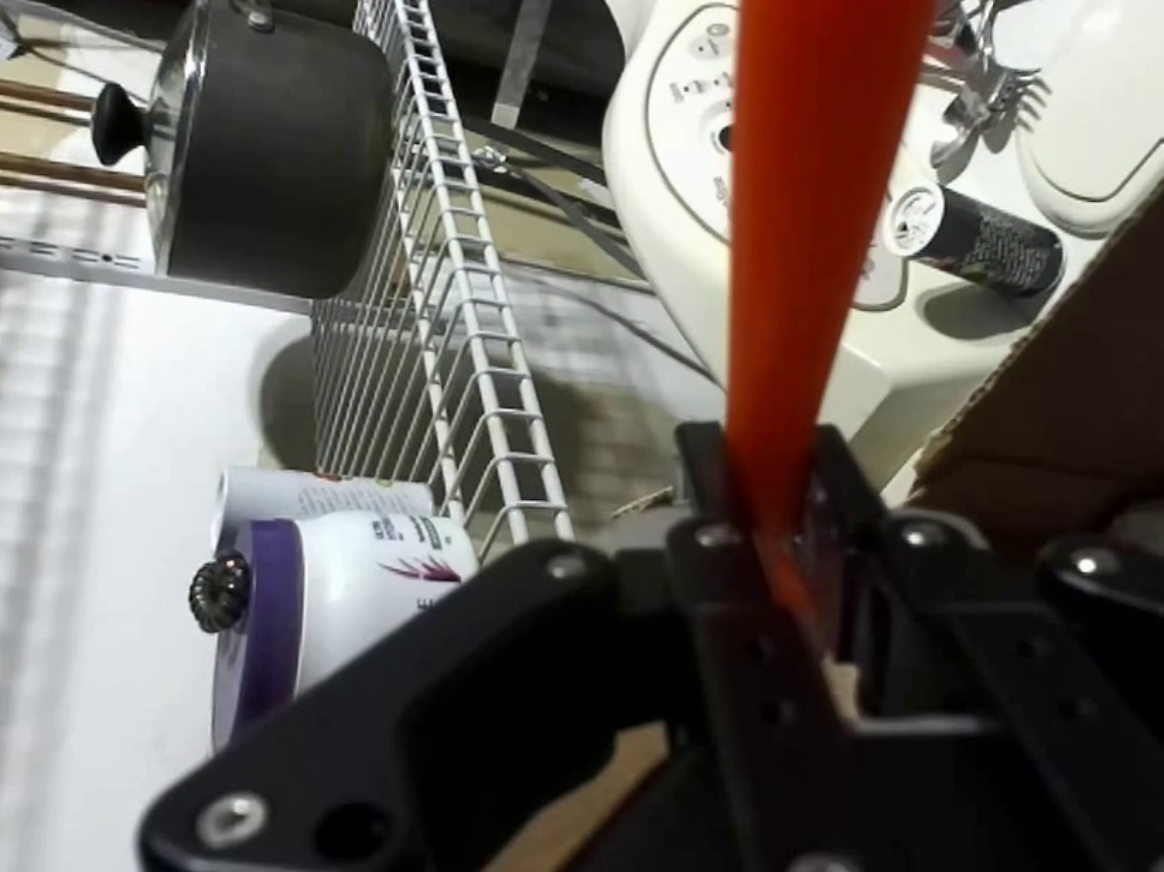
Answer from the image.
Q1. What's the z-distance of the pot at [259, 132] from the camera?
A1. 62.2 cm

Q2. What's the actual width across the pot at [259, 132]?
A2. 19.1 cm

